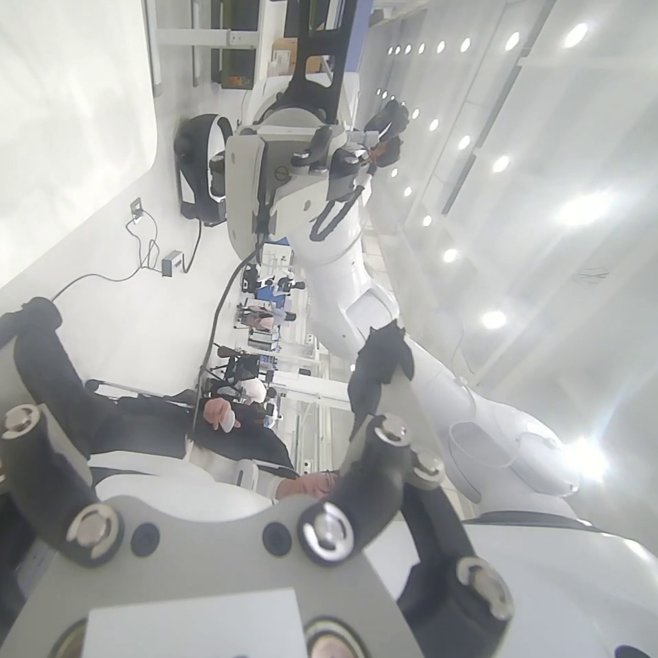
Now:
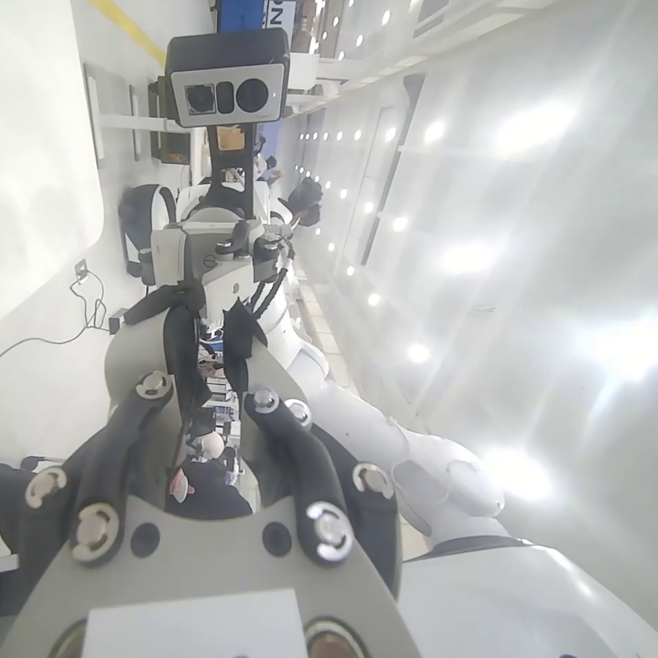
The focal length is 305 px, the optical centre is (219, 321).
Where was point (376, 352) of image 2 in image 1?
[441, 314]
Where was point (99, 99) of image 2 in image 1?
[158, 11]
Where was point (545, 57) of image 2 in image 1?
out of view
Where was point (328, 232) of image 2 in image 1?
[407, 174]
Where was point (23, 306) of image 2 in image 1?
[83, 242]
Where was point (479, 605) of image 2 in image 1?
[529, 578]
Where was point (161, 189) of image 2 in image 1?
[219, 119]
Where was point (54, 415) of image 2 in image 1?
[111, 346]
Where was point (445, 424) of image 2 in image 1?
[509, 398]
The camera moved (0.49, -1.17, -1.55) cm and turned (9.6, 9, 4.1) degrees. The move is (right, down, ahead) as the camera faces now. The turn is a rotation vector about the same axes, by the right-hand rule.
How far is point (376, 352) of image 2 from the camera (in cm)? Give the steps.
Same point in image 1: (441, 314)
Lens distortion: small
With the camera's turn undone = (441, 314) rotated by (-9.6, -9, -4.1) degrees = (377, 351)
Disparity in x = 377 - 376 = 1 px, too small to triangulate
Depth by eye: about 547.0 cm
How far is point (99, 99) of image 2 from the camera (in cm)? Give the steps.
Same point in image 1: (158, 11)
Lens distortion: small
With the camera's turn undone = (158, 11) rotated by (-9.6, -9, -4.1) degrees = (100, 96)
Disparity in y = 96 - 99 = -3 px, too small to triangulate
Depth by eye: about 177.9 cm
